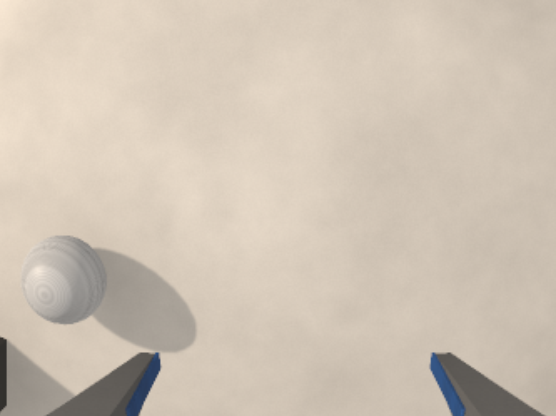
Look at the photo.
Query: Work out how far the point at [54, 161] is from the camera's viewpoint. Give it in centimetres. Leave out the unit.
Result: 20.8
Query: camera to the point at [102, 169] longer than camera to the ball at [64, 279]?
Result: yes
Query: Tell me how far into the scene the point at [22, 223] sits, measured from the camera. Give it in centimetres. Leave out the unit.
Result: 21.3
Query: Compute the norm of the vector from the ball at [64, 279] to the point at [363, 177]. Give it in centimetres. Leave out the unit.
Result: 13.5
Query: Estimate how far from the lens the point at [363, 177] is. Give it in centimetres. Leave out the unit.
Result: 20.9
Query: How far from the camera would you say the point at [249, 236] is, in centimetres? Leave out the unit.
Result: 21.4
